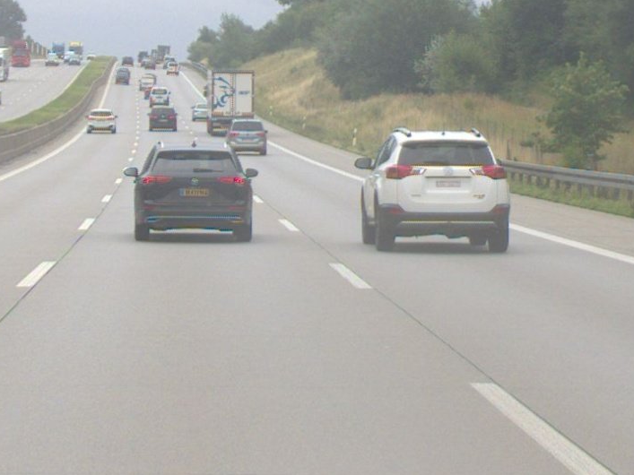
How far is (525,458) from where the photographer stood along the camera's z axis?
1495 centimetres

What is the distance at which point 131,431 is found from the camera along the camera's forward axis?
16093 millimetres

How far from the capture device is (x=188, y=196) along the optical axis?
42.5 meters

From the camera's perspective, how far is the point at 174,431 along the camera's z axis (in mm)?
15985

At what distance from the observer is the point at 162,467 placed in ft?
46.8

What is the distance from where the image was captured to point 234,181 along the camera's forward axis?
139ft

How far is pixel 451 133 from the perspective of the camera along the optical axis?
132ft

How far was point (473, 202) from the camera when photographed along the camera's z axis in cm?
3988

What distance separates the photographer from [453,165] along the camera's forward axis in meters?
39.7
